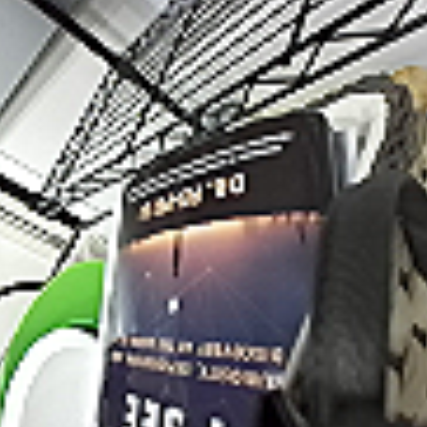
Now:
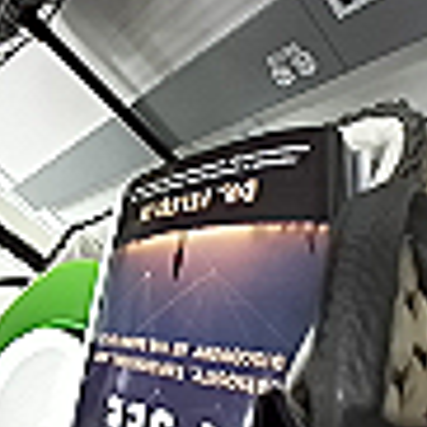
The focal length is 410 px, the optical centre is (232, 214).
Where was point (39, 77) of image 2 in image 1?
out of view
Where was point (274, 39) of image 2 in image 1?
out of view
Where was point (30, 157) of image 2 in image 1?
out of view
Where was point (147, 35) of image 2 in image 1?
out of view
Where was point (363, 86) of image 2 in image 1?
out of view
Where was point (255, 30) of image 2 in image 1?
out of view
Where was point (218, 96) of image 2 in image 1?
out of view
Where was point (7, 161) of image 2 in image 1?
out of view
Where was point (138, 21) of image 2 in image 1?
out of view
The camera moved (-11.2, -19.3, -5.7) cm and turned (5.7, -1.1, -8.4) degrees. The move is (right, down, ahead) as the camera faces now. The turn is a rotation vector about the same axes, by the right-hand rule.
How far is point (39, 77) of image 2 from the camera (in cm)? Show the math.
In image 1: out of view, so can't triangulate
Depth ~ 91.1 cm
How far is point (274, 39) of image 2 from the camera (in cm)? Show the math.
In image 1: out of view, so can't triangulate
Depth ~ 54.0 cm
